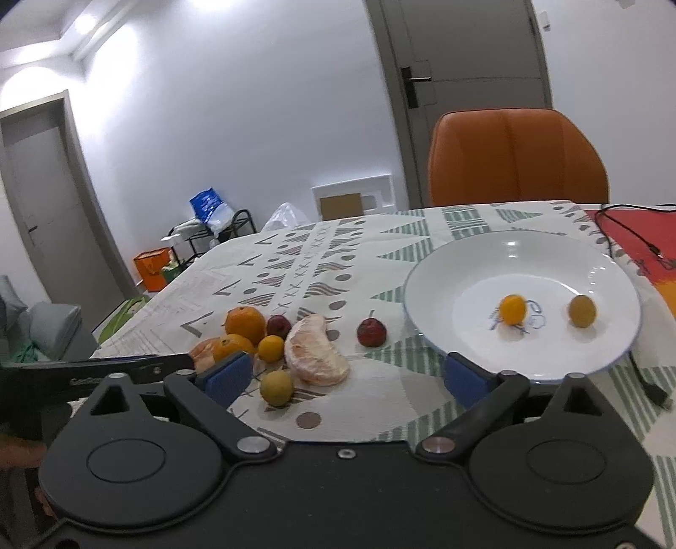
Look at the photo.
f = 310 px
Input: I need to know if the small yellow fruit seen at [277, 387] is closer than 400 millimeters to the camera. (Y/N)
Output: Y.
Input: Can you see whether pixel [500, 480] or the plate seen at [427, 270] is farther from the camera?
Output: plate seen at [427, 270]
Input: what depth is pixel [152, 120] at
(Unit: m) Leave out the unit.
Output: 1.723
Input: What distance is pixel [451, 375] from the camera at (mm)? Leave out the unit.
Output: 120
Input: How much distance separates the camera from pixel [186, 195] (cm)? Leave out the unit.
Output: 198.8
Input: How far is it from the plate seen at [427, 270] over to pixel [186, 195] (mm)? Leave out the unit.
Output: 2174
